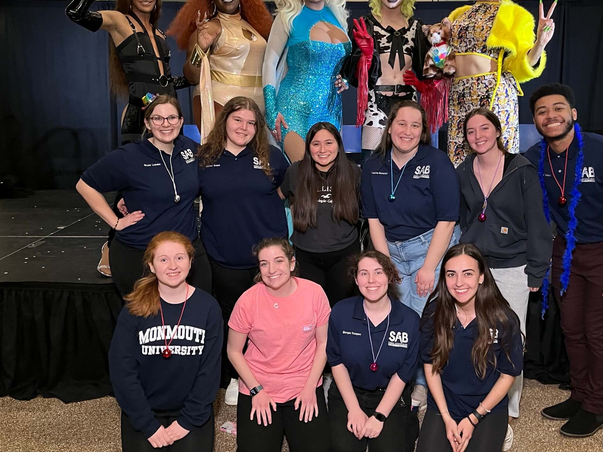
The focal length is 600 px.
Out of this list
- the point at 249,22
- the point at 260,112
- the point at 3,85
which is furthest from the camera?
the point at 3,85

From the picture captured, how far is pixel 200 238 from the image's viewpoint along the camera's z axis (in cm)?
261

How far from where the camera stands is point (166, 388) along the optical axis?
212cm

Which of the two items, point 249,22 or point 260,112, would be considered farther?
point 249,22

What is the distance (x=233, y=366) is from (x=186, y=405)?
28 cm

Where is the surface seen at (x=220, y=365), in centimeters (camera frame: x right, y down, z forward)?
(-29, 50, 219)

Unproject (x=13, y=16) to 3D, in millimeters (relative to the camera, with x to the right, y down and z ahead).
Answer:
(-2854, -2082, 6012)

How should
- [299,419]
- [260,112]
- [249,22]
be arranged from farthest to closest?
[249,22] → [260,112] → [299,419]

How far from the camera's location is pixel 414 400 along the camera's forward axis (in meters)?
2.56

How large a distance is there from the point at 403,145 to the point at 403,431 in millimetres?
1063

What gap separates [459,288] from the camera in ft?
6.61

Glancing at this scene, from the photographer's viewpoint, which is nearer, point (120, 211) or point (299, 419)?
point (299, 419)

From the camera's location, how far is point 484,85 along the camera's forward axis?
2.76 metres

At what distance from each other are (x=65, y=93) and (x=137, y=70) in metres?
3.62

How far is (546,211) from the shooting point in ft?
7.92

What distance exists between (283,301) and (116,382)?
63 centimetres

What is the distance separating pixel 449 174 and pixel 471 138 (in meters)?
0.16

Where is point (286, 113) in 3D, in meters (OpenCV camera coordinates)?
(-0.07, -0.55, 2.89)

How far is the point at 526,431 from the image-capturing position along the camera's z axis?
242 centimetres

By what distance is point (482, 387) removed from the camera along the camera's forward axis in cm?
208

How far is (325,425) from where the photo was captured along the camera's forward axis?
7.18 ft

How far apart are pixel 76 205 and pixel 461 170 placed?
363 cm
